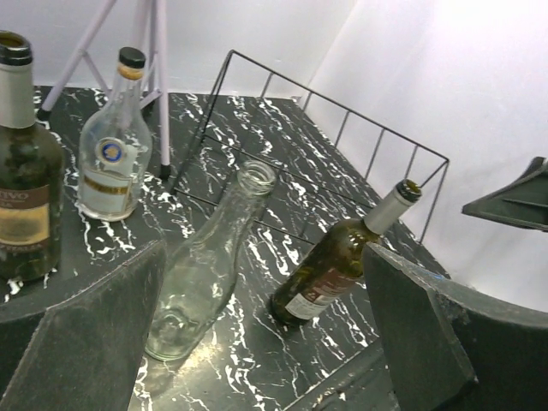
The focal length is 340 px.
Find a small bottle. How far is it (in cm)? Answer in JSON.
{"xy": [330, 269], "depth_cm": 41.9}
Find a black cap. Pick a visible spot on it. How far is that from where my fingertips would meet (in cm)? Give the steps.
Where the fingertips would meet: pixel (263, 249), depth ≈ 14.9 cm
Black cap: pixel (15, 53), depth ≈ 23.9 cm
Ahead = object depth - fingertip depth = 23.9 - 14.9 = 9.0 cm
Right of the fingertips ≈ -18.0 cm
Down from the fingertips ≈ -13.0 cm
Distance = √(ahead² + right² + down²) = √(9.0² + (-18.0)² + (-13.0)²) = 24.0 cm
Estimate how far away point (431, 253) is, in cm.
85.5
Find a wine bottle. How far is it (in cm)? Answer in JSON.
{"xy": [31, 153], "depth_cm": 29.3}
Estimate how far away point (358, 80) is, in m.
0.95
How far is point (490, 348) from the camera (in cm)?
6.6
